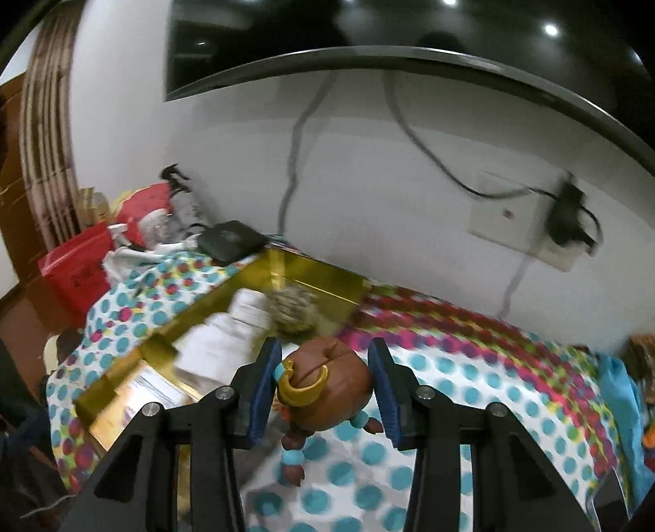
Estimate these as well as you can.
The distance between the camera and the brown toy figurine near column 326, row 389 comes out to 3.4 inches.
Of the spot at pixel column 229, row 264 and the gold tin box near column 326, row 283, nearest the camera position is the gold tin box near column 326, row 283.
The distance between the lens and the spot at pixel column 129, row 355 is 7.3 inches.
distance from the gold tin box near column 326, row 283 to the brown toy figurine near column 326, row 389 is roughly 10.4 inches
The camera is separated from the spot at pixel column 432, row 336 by 11.9 inches.
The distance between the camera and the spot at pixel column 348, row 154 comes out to 13.3 inches.
